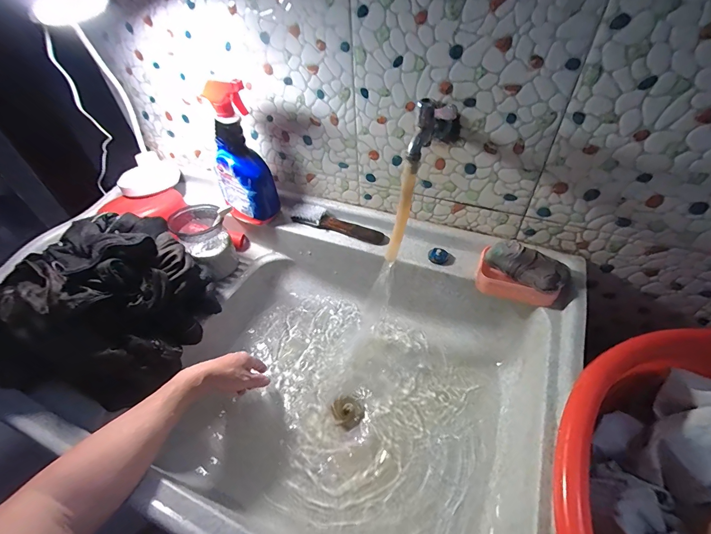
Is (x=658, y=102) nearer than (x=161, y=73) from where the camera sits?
Yes

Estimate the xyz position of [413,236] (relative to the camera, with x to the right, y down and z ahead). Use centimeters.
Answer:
(11.3, -5.9, 66.6)

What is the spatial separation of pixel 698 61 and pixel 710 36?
0.077 feet

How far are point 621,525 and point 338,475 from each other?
14.75 inches

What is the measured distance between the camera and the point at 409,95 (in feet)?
1.67

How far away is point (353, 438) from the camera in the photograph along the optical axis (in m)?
0.60

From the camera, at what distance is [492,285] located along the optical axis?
549mm

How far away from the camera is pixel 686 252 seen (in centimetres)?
50.9

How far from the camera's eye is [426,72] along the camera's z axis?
18.75 inches

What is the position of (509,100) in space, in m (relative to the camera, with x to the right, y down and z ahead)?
(0.206, -0.222, 0.460)

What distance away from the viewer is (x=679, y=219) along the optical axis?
480 mm

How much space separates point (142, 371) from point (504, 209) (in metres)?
0.63

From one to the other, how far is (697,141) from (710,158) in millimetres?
29

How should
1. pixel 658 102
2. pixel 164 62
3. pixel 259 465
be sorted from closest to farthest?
pixel 658 102, pixel 259 465, pixel 164 62

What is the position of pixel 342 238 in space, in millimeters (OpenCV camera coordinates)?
(-25, -57, 687)

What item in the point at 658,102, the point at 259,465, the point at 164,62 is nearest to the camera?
the point at 658,102

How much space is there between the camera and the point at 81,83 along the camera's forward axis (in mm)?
505

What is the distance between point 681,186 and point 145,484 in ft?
2.51

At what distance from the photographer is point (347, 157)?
63.2 cm

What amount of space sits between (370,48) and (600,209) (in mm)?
410

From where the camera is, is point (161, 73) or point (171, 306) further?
point (161, 73)

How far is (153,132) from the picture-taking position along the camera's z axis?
32.61 inches

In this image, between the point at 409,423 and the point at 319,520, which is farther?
the point at 409,423
